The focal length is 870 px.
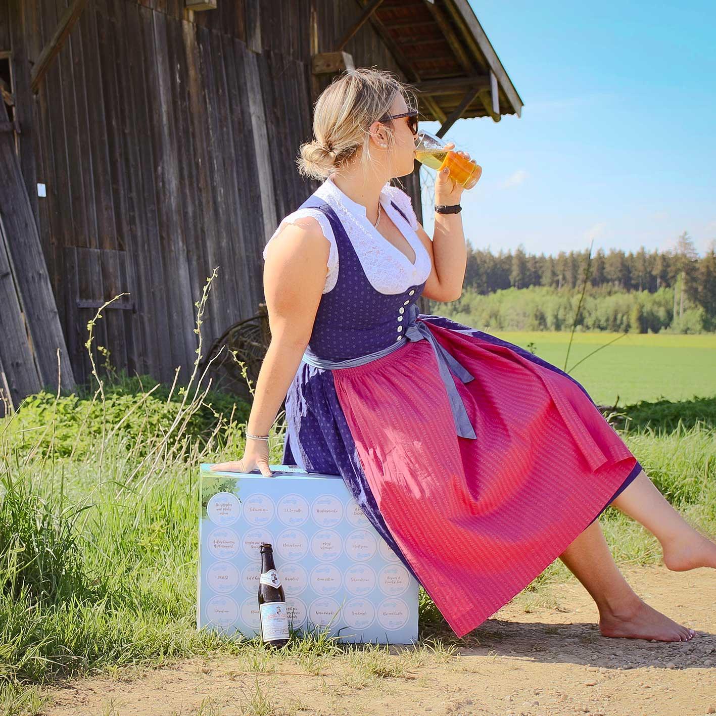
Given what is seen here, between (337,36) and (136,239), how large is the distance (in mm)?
4036

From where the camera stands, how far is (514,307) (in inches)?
508

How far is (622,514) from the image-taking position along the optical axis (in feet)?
13.7

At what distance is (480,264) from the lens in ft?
44.0

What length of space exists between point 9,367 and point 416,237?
12.1ft

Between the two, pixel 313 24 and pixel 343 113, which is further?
pixel 313 24

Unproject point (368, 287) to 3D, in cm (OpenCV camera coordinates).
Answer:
(3, -20, 249)

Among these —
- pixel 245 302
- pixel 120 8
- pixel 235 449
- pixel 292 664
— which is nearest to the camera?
pixel 292 664

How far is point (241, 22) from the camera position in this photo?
8.11 metres

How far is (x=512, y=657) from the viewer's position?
242 cm

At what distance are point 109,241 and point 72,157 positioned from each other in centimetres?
67

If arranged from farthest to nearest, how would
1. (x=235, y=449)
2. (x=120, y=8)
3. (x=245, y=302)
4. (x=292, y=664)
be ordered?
(x=245, y=302)
(x=120, y=8)
(x=235, y=449)
(x=292, y=664)

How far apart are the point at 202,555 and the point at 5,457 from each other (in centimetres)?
80

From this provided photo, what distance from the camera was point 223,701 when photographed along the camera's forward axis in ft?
6.66

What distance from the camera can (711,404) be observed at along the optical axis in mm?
6457

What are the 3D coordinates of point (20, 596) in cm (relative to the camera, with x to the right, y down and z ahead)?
(-94, 66, 241)

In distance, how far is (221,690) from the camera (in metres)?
2.11

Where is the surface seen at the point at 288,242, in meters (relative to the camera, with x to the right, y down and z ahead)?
(-0.19, -0.32, 2.40)

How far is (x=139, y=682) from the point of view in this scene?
218cm

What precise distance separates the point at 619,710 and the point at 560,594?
3.85ft

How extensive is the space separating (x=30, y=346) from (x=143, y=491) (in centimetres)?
280

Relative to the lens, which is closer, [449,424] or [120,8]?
[449,424]
